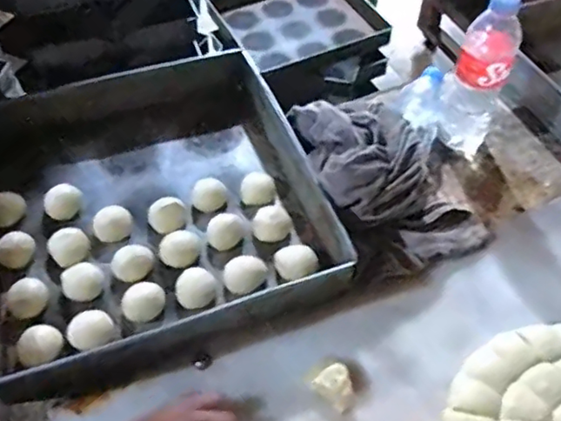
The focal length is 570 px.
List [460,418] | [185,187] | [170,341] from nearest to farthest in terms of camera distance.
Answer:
1. [460,418]
2. [170,341]
3. [185,187]

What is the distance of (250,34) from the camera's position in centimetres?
174.6

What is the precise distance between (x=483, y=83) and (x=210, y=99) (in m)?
0.401

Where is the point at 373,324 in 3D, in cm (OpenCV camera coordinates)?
(10.7, 13.1, 66.6)

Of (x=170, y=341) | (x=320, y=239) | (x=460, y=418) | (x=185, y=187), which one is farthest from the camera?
(x=185, y=187)

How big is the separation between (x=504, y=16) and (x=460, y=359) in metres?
0.406

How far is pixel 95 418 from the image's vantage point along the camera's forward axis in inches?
22.82

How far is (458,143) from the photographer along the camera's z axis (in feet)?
2.751

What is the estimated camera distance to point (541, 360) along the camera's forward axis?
24.25 inches

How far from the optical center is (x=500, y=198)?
795 millimetres

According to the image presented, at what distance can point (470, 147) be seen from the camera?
0.839 meters

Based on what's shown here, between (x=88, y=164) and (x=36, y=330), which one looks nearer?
(x=36, y=330)

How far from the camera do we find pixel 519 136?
86.5 centimetres

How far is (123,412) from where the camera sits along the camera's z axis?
58.7 cm

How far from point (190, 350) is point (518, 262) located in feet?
1.348

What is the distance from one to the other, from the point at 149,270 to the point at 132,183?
6.18 inches

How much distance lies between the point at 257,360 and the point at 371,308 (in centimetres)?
14.8

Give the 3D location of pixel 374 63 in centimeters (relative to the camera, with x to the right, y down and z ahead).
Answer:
(27.1, -42.5, 167.7)

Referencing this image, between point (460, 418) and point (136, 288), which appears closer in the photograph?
point (460, 418)

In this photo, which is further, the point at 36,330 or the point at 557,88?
the point at 557,88

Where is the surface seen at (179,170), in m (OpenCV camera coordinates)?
(-0.144, -0.058, 0.808)

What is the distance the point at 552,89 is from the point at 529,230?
252mm

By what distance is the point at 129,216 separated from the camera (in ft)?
2.398
